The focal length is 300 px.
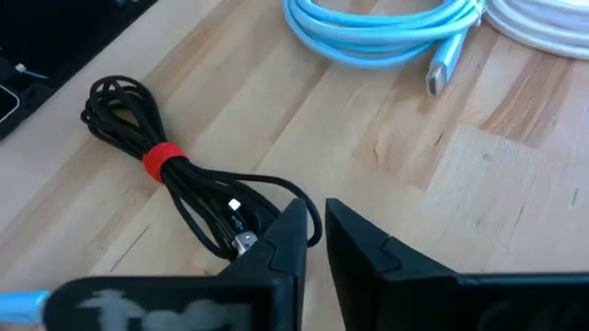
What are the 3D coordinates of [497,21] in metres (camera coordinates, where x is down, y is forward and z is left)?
(-0.092, 0.188, -0.131)

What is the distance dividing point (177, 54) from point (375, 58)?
0.15 m

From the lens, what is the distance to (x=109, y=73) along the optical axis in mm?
234

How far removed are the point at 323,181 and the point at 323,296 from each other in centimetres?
5.7

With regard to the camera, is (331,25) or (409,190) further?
(331,25)

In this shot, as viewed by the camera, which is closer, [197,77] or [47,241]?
[47,241]

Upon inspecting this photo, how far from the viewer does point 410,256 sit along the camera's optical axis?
0.06 m

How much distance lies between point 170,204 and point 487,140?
0.18 m

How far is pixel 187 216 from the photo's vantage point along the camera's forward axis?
0.15m

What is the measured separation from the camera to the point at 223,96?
0.667ft

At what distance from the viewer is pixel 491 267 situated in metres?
0.13

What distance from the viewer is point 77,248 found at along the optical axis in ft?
0.54

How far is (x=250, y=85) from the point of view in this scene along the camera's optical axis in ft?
0.67

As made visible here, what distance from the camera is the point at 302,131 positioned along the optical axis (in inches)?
7.07

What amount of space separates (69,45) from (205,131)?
0.563 ft

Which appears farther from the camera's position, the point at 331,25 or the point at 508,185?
the point at 331,25

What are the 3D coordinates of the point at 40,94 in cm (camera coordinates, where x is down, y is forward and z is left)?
(-5.5, 22.9, 19.5)

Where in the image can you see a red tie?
[163, 158]
